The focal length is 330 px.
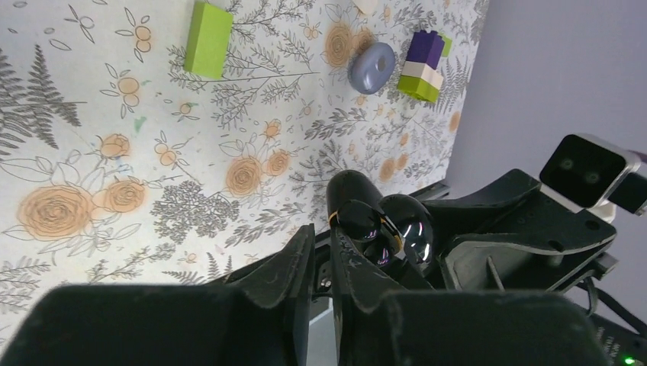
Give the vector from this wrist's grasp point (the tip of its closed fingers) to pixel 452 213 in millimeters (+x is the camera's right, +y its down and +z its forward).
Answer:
(71, -4, 28)

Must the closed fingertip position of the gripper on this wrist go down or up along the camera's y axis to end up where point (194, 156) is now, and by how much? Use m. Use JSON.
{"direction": "up", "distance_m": 0.044}

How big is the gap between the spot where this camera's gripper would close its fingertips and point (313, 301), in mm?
364

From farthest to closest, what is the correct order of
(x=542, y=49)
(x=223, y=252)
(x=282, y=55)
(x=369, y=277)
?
(x=542, y=49) > (x=223, y=252) > (x=282, y=55) > (x=369, y=277)

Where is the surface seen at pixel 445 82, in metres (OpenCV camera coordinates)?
(0.205, -0.176, 0.553)

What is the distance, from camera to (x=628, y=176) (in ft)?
0.685

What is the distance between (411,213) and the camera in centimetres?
13.4

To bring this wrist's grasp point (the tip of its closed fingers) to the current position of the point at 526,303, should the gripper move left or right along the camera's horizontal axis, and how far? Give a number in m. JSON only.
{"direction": "right", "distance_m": 0.022}

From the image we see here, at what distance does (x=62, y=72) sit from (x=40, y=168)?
62 millimetres

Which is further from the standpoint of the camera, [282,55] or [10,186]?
[282,55]

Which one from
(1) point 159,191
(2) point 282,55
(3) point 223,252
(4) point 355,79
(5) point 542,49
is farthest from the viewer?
(5) point 542,49

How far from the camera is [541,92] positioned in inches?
22.31

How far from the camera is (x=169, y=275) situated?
30.1 cm

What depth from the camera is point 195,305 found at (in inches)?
1.27

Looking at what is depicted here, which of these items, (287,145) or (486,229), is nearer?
(486,229)

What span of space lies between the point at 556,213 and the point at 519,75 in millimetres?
474

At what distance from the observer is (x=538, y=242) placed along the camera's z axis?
176 millimetres

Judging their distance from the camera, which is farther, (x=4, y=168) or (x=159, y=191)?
(x=159, y=191)

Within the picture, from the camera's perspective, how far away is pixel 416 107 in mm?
513

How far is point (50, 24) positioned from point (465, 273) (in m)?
0.265

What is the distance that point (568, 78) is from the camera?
21.09 inches

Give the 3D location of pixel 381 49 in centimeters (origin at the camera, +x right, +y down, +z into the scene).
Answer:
(6.3, -15.4, 36.8)

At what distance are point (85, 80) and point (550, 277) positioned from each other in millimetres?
307

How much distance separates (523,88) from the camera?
0.583 meters

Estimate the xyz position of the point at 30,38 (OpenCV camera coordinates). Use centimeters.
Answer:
(-16.6, -8.4, 18.4)

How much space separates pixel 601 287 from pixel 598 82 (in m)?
0.349

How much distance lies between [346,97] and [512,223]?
239mm
